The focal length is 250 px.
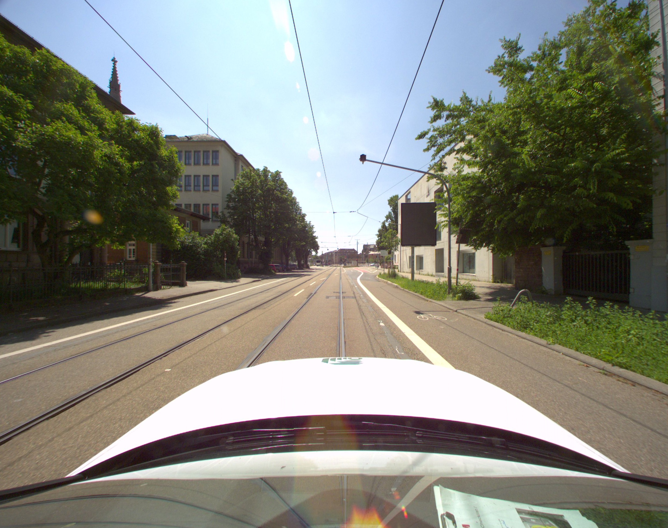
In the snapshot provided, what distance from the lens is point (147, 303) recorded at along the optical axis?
10796 millimetres

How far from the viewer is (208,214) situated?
3909 cm

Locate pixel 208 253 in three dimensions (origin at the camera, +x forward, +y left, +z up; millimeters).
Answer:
(24079, 12573, 888)

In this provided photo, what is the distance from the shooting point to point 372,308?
8485 millimetres

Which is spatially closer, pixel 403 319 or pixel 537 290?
pixel 403 319

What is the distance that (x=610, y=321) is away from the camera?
4.96m

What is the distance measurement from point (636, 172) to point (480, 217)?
5.70 metres

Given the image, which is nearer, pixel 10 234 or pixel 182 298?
pixel 182 298

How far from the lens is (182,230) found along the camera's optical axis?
1315 centimetres

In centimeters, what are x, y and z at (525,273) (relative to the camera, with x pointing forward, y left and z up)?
(1212, -908, -52)

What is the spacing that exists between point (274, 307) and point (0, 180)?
818cm

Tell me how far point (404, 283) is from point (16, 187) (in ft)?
57.4

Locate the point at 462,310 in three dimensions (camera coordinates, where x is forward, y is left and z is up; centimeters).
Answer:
(829, -411, -158)

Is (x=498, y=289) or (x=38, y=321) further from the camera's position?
(x=498, y=289)

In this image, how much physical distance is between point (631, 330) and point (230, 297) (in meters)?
13.4

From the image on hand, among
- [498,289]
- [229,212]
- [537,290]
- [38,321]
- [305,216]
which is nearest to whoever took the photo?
[38,321]

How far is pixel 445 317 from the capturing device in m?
7.48

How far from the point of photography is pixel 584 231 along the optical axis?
38.2 feet

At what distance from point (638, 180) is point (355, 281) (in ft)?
52.7

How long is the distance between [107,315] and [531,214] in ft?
49.7

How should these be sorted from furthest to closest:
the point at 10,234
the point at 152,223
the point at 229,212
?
the point at 229,212 > the point at 10,234 > the point at 152,223

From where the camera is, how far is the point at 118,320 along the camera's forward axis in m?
7.41

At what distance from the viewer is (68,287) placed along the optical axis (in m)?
12.0
